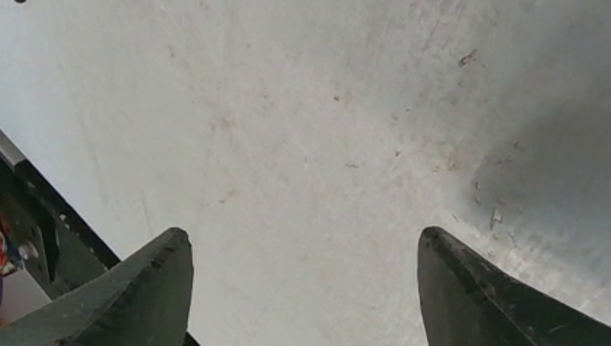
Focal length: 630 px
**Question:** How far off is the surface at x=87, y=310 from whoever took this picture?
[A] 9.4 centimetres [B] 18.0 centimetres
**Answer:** [A]

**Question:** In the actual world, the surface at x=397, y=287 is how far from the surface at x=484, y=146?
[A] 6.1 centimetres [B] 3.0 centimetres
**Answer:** [A]

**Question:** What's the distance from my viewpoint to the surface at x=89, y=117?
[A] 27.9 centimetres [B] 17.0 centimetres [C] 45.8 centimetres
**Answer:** [A]

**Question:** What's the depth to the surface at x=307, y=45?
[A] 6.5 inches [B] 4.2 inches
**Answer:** [A]

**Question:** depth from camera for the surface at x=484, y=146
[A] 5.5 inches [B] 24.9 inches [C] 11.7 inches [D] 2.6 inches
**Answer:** [A]

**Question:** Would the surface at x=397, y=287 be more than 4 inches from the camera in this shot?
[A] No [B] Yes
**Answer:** [B]

